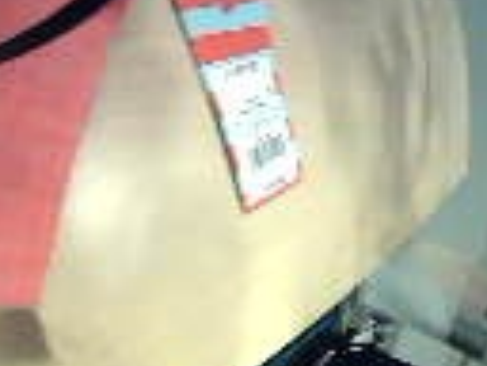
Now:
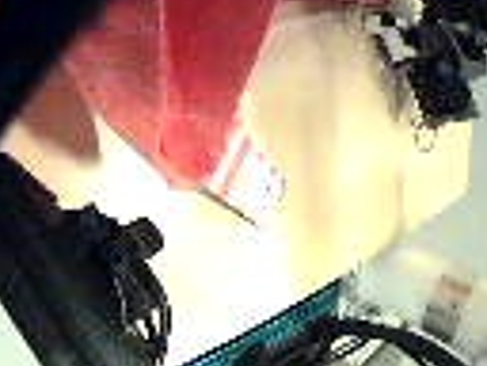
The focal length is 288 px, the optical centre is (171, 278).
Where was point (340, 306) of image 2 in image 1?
[344, 322]
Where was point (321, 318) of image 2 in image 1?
[324, 335]
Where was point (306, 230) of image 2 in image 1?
[315, 232]
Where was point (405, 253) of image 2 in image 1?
[423, 250]
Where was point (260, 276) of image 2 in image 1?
[251, 308]
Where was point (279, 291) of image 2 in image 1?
[279, 324]
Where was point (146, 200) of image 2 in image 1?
hidden
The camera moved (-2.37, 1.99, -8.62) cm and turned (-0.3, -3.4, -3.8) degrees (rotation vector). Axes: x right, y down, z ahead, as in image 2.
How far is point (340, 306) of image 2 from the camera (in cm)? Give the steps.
Same point in image 1: (344, 322)
Lens distortion: too large to triangulate
Depth by eye ≈ 38.6 cm
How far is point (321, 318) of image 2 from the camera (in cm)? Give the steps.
Same point in image 1: (324, 335)
Lens distortion: too large to triangulate
Depth by eye ≈ 38.9 cm
